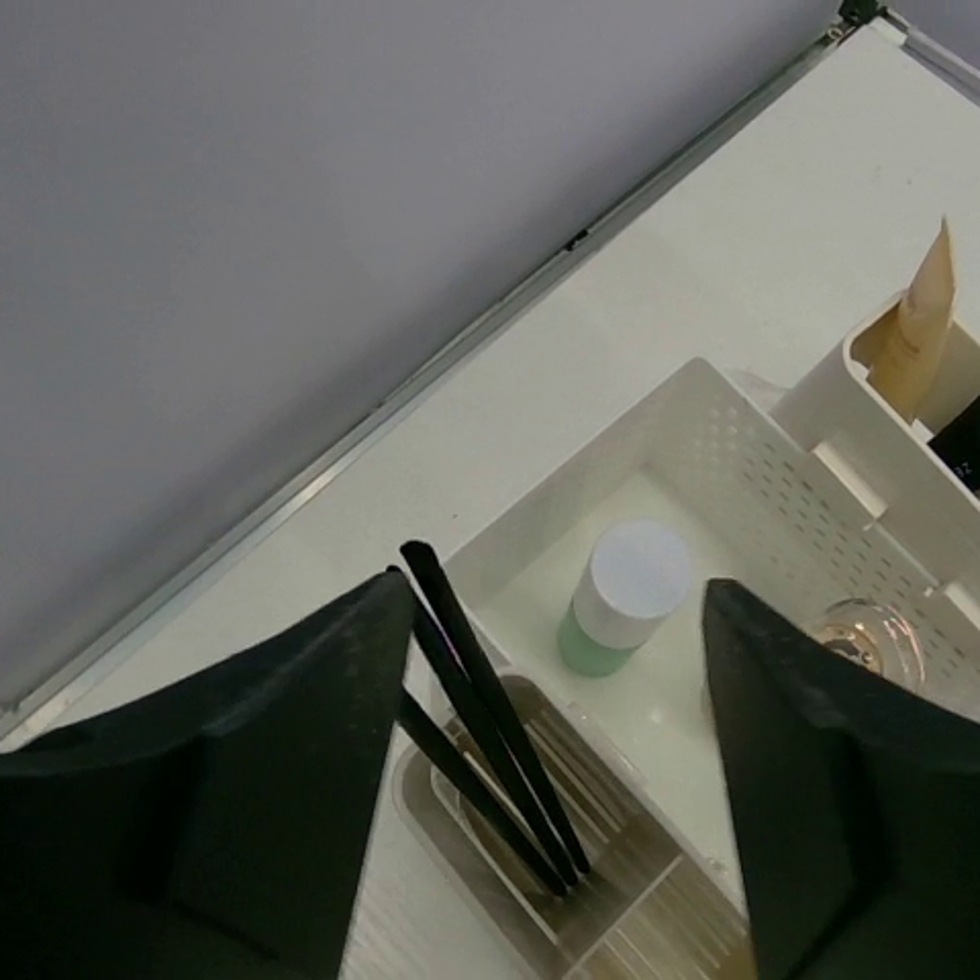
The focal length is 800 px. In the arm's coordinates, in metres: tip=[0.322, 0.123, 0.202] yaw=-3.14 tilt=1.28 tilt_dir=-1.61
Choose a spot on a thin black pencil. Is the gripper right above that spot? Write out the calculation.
Thin black pencil: pixel (419, 556)
Going straight down, the gripper lands at: (509, 723)
Error right in the image: about -0.027 m
Error up in the image: about 0.010 m
Image right, in the arm's axes = (cos(yaw), sin(yaw)) = (cos(-3.14), sin(-3.14)) = (-1.000, -0.002)
Image up, in the arm's axes = (-sin(yaw), cos(yaw)) = (0.002, -1.000)
Move = error right * image right + error up * image up = -0.027 * (-1.000, -0.002) + 0.010 * (0.002, -1.000) = (0.027, -0.010) m
Goal = tip + move = (0.322, 0.123) + (0.027, -0.010) = (0.349, 0.113) m
Distance to move = sqrt(0.027^2 + (-0.010)^2) = 0.029 m
Lined up (within 0.02 m)? 0.029 >= 0.02, so no
